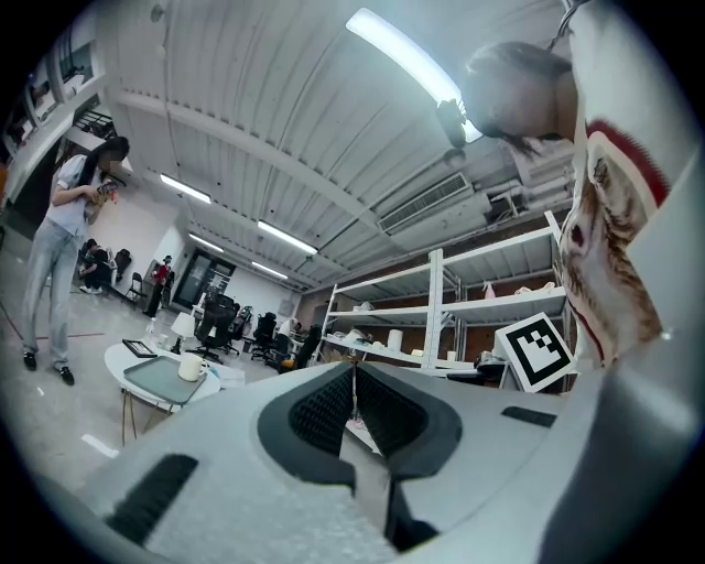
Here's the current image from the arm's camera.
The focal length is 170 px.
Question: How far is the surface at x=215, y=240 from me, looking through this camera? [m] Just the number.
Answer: 4.42

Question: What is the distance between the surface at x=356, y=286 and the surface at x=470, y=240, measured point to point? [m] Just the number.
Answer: 1.79

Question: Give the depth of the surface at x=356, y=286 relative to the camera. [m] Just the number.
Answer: 2.60

